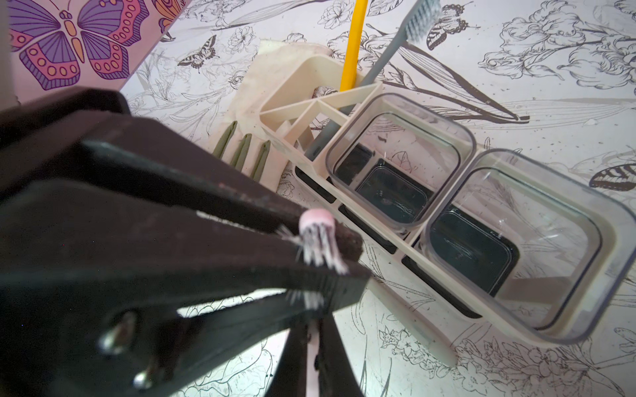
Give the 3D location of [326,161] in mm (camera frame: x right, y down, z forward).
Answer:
(10, -22, 156)

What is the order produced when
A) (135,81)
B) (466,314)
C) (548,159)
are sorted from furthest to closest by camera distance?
(135,81) → (548,159) → (466,314)

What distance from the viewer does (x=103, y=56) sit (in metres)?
0.472

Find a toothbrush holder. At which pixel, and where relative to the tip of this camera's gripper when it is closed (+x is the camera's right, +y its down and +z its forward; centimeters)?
[289, 80], offset (-2.0, -14.2, 9.5)

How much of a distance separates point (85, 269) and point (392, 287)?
0.230 m

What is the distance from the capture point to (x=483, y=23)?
11.72 inches

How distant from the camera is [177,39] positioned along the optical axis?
45.7cm

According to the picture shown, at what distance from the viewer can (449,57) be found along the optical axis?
29.3 centimetres

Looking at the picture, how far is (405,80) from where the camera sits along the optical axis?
0.972 feet

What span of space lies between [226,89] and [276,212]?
1.234 ft

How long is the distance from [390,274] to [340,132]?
0.145 metres

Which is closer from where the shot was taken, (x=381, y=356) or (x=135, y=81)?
(x=381, y=356)

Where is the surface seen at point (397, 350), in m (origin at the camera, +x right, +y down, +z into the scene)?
(0.077, 0.131, 0.202)

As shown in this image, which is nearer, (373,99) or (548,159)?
(373,99)

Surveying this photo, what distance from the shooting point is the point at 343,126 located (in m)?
0.159

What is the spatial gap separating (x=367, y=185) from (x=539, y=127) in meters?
0.191

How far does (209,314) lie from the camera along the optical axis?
6.8 centimetres

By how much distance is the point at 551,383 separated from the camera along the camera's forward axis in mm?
173
